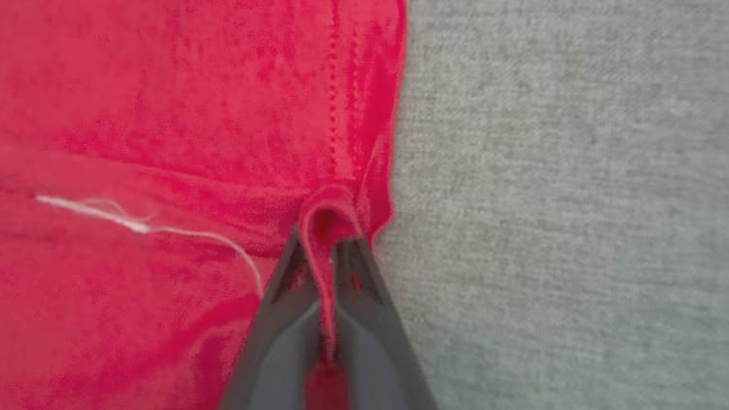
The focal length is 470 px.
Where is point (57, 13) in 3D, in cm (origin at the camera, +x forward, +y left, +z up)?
(11.3, 8.1, 5.1)

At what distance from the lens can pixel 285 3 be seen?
103mm

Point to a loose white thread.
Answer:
[129, 223]

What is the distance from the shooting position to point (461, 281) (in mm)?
94

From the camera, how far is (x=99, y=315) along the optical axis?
98mm

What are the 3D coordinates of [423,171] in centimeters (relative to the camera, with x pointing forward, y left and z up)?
(9.7, -1.2, 0.7)

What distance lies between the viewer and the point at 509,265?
9.3 cm

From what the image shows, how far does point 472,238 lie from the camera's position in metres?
0.10

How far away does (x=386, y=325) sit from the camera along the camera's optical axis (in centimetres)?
7.6

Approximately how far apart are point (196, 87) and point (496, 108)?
6.5 cm

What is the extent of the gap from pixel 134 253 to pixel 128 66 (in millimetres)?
46

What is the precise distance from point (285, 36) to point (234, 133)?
2.5 centimetres

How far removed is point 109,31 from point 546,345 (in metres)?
0.12

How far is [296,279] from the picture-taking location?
3.43 inches

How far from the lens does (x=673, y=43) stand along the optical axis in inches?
3.84
